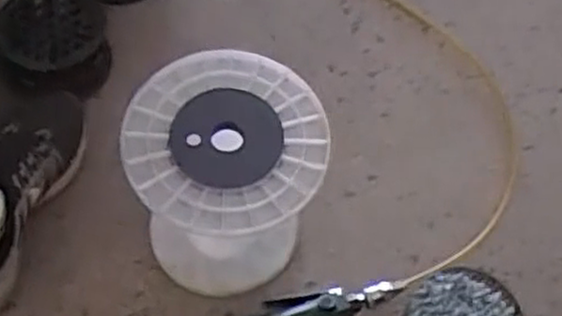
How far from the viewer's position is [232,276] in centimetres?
85.3

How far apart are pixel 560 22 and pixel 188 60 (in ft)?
2.036

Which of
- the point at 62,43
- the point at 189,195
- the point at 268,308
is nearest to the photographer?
the point at 189,195

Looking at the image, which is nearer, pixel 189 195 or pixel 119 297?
pixel 189 195

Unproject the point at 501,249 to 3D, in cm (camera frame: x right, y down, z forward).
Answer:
(26.5, 11.0, 89.2)

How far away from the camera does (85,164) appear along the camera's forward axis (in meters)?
0.880

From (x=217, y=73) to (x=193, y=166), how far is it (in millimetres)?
97

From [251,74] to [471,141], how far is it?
1.184 feet

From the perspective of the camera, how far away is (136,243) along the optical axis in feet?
2.804

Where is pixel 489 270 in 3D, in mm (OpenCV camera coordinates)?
(240, 129, 859)

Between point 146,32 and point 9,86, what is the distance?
0.637ft

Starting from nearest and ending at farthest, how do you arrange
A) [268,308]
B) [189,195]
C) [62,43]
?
[189,195]
[268,308]
[62,43]

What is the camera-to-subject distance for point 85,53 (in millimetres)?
934

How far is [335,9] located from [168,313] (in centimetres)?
46.3

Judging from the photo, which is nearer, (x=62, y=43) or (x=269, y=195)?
(x=269, y=195)

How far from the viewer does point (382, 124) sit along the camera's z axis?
37.62 inches

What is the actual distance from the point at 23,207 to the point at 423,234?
0.454 metres

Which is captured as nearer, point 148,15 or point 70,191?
point 70,191

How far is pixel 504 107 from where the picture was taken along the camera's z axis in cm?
98.8

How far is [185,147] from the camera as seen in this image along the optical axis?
688 millimetres

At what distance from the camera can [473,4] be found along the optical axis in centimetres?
108.9

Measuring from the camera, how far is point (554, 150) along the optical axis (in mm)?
969

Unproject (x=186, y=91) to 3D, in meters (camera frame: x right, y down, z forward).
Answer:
(-0.089, -0.063, 0.713)
